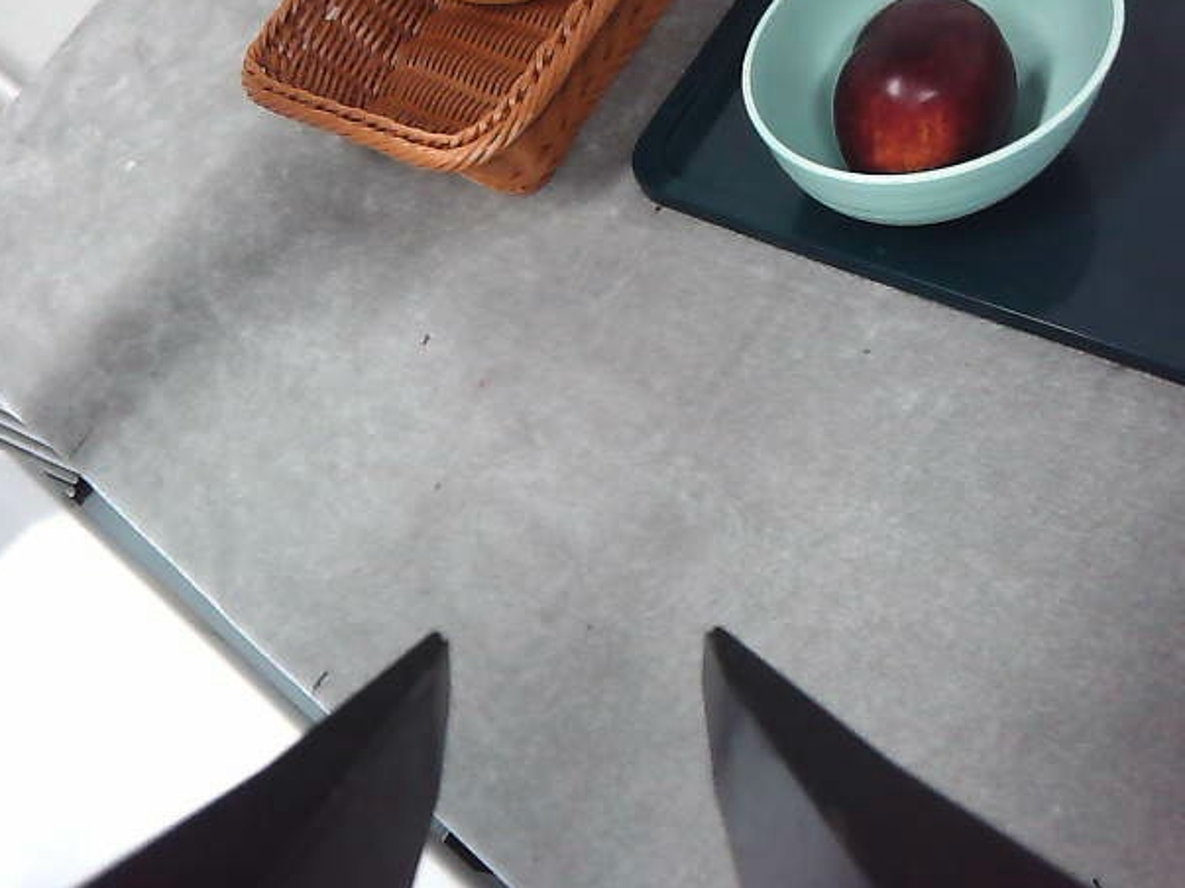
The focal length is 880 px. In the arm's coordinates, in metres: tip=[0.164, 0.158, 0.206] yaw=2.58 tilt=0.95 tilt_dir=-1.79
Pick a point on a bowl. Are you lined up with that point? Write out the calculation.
Bowl: at (792, 97)
Going straight down, the gripper lands at: (829, 815)
Error right in the image ≈ 0.028 m (measured parallel to the ground, though from here the point appears left of the landing spot)
Error up in the image ≈ 0.252 m
Image right, in the arm's axes = (cos(yaw), sin(yaw)) = (cos(2.58), sin(2.58)) = (-0.846, 0.533)
Image up, in the arm's axes = (-sin(yaw), cos(yaw)) = (-0.533, -0.846)
Move = error right × image right + error up × image up = 0.028 × (-0.846, 0.533) + 0.252 × (-0.533, -0.846) = (-0.158, -0.198) m
Target = tip + move = (0.164, 0.158) + (-0.158, -0.198) = (0.006, -0.040) m
Distance to move = √((-0.158)² + (-0.198)²) = 0.253 m
Lined up (within 0.02 m)? 0.253 ≥ 0.02, so no
